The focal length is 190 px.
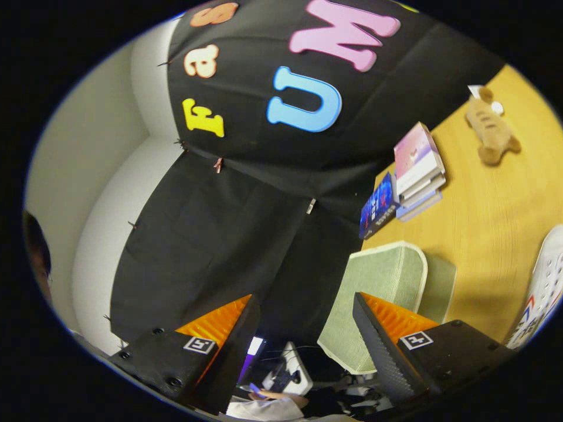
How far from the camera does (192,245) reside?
1.076 meters

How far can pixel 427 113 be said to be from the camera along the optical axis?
18.42 inches

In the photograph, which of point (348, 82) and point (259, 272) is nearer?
point (348, 82)

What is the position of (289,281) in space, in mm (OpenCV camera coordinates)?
(36, 455, 1028)

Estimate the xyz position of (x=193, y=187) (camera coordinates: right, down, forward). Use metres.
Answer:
(-0.636, -0.193, 1.281)

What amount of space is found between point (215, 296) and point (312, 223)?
78.1cm

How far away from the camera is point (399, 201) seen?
51.8 cm

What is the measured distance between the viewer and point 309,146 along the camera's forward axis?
3.145 ft

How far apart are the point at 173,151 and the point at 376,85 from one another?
1.733m

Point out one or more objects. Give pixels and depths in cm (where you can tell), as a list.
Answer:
- brown plush toy (491, 132)
- dark blue book (378, 206): 65.5 cm
- pale green storage box (378, 293)
- wooden counter (489, 205)

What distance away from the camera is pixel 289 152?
1066mm

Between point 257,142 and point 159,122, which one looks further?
point 159,122

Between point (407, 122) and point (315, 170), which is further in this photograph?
point (315, 170)

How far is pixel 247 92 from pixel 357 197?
3.126 feet

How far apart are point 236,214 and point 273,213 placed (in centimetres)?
23.7

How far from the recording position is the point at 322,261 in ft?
3.574

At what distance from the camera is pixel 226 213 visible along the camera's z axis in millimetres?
1205

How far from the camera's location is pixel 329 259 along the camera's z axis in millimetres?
1095
